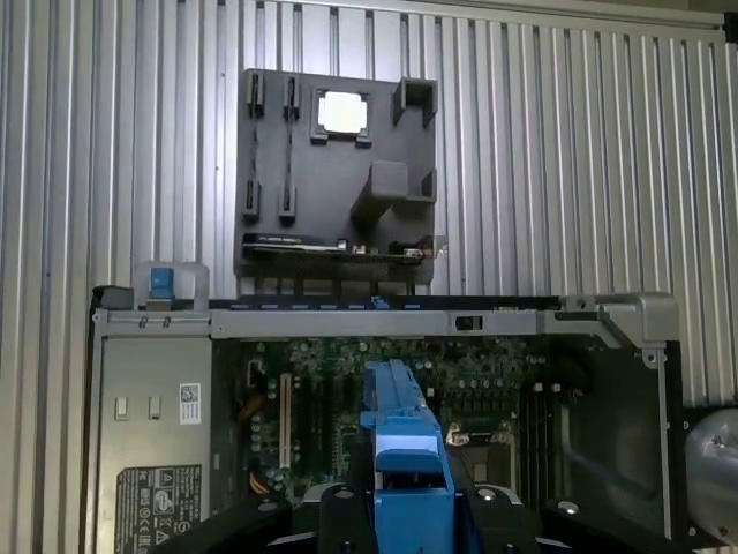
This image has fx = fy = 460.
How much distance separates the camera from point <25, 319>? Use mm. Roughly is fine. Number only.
427
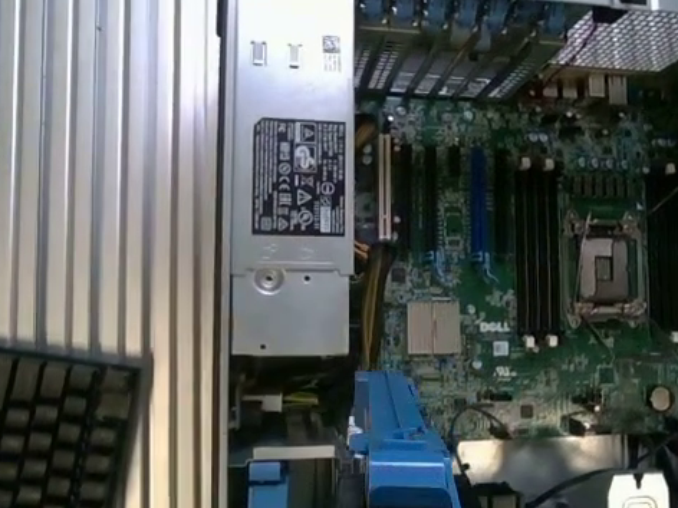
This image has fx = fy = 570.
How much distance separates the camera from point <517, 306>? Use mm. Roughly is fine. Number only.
468
